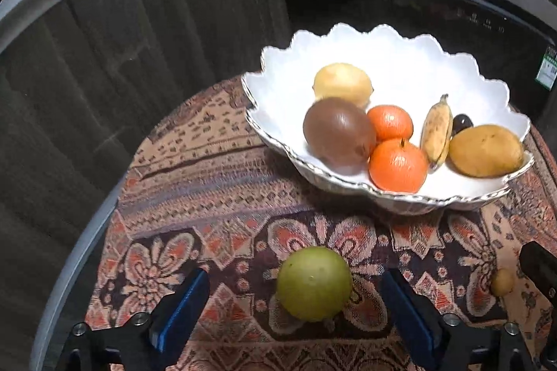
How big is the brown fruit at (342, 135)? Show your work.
Real span ≈ 5.8 cm
Opposite edges: (307, 111), (370, 155)
Span in the image = √((370 - 307)² + (155 - 111)²) = 77 px
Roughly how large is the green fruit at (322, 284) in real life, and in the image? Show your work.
Real span ≈ 4.4 cm
Opposite edges: (276, 284), (352, 284)
Span in the image = 352 - 276 = 76 px
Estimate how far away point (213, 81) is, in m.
0.403
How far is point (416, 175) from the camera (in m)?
0.158
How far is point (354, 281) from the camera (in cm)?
15.9
